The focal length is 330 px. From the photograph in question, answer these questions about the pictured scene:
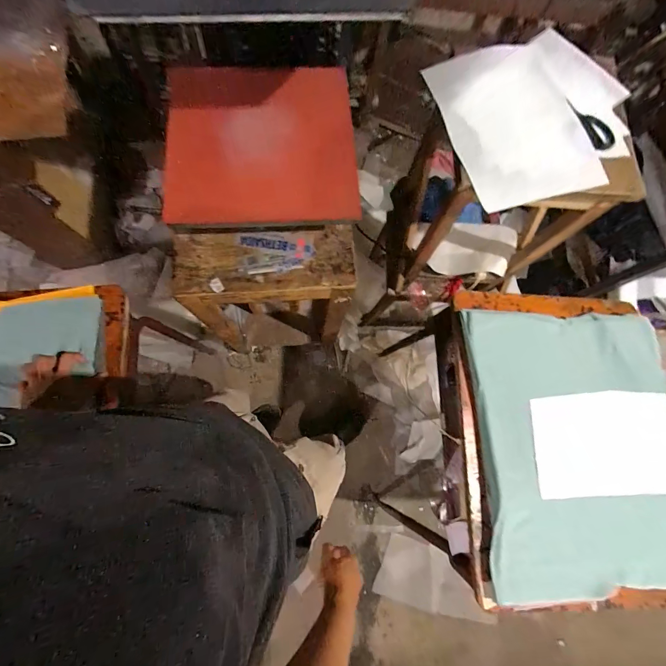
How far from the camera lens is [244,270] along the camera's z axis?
0.735 metres

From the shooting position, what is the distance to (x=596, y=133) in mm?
580

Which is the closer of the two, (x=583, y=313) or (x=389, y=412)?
(x=583, y=313)

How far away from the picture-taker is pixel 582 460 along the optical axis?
68.3 cm

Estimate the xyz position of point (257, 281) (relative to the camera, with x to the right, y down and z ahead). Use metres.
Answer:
(-0.168, -0.114, 0.726)

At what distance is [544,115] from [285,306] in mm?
936

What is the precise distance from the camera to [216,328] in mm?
1061

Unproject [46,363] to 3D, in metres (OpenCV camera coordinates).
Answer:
(-0.556, 0.059, 0.631)

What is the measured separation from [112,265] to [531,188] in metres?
1.643

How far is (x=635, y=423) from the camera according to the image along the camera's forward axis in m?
0.706

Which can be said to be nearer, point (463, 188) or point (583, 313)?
point (463, 188)

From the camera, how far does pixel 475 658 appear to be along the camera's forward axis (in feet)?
4.359

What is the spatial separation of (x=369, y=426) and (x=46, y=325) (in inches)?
45.53

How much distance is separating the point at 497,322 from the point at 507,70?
0.483 meters

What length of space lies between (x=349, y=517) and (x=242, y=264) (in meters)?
1.097

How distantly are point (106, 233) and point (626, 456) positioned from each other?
2.007 metres

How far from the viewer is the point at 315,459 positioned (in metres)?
0.703

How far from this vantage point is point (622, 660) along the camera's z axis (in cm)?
140.1

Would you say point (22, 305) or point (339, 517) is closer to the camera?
point (22, 305)

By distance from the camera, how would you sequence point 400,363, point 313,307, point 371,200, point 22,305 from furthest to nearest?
point 371,200
point 400,363
point 313,307
point 22,305

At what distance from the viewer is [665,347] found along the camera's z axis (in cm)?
196.5

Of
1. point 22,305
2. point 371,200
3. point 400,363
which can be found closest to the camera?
point 22,305

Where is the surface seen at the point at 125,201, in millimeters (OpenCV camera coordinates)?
(-962, -612, 1503)
